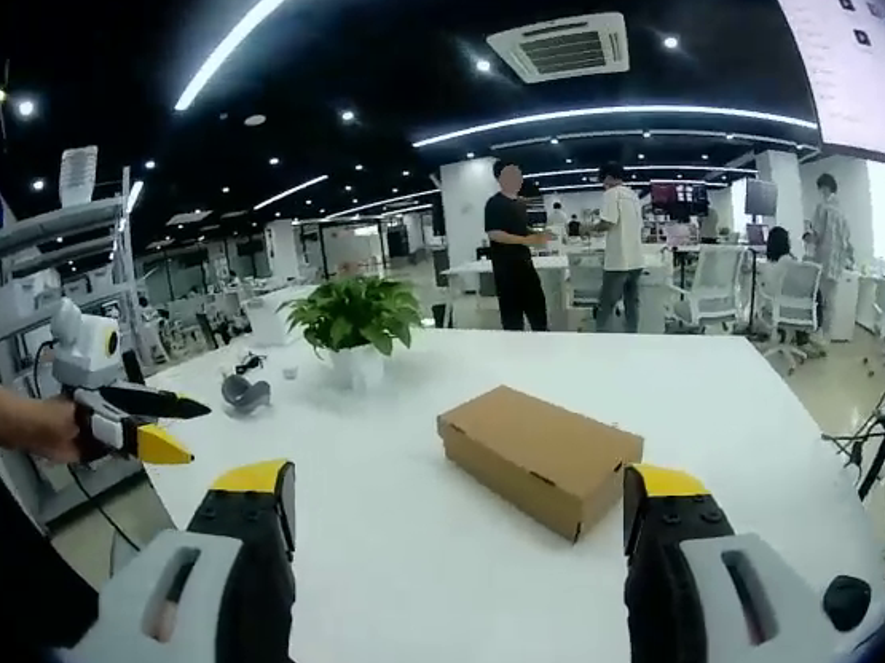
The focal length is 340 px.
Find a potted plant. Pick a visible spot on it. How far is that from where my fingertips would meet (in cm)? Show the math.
Where the fingertips would meet: pixel (477, 454), depth: about 12.8 cm
Potted plant: pixel (351, 317), depth: about 82.9 cm
Forward = object depth - fingertip depth = 82.9 - 12.8 = 70.1 cm
Right of the fingertips: about -25.9 cm
Down from the fingertips: about -5.5 cm
Distance = sqrt(forward^2 + right^2 + down^2) = sqrt(70.1^2 + (-25.9)^2 + (-5.5)^2) = 74.9 cm
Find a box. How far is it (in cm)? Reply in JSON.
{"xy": [546, 458], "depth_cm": 39.7}
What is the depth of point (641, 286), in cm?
275.8
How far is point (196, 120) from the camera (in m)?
2.07
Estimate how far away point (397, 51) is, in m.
2.02
